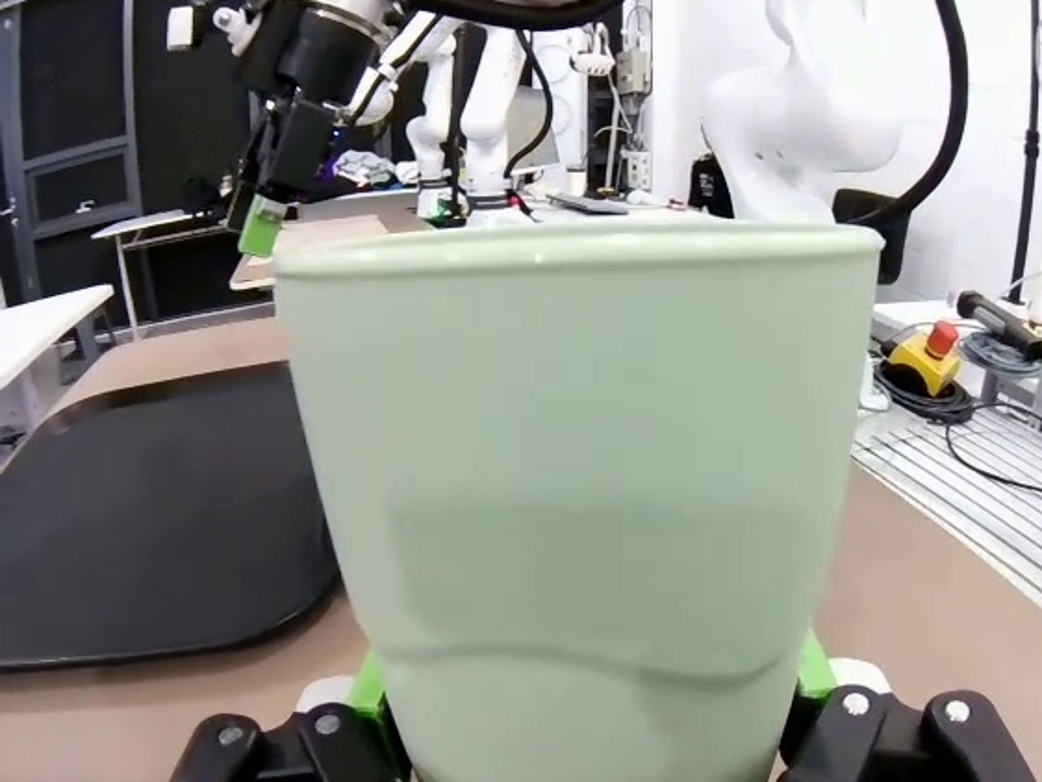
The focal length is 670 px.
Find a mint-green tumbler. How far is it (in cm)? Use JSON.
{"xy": [579, 428], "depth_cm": 6.3}
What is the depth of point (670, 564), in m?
0.07
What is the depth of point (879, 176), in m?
2.76
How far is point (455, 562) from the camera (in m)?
0.07
